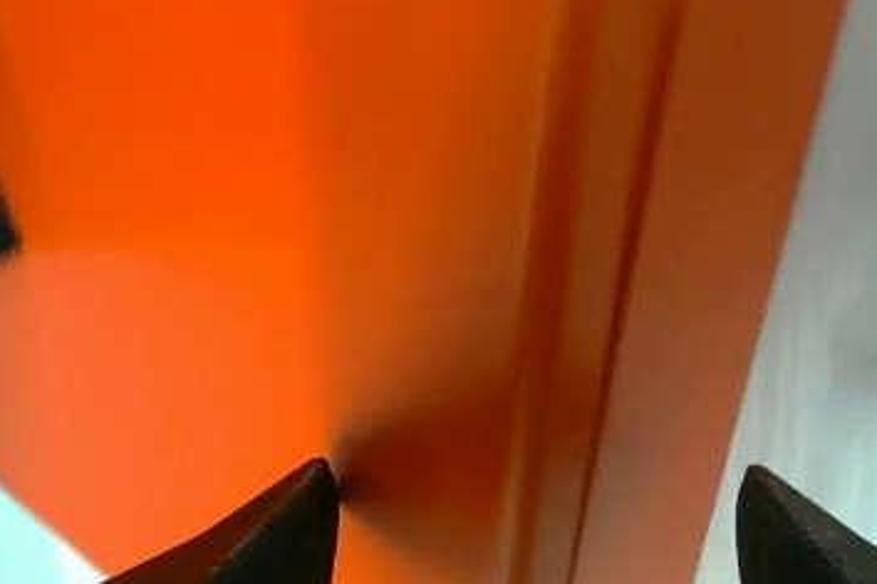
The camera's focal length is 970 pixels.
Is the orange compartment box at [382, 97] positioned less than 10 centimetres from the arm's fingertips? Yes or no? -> yes
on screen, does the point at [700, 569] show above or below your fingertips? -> below
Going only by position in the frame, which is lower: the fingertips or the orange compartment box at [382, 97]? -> the fingertips
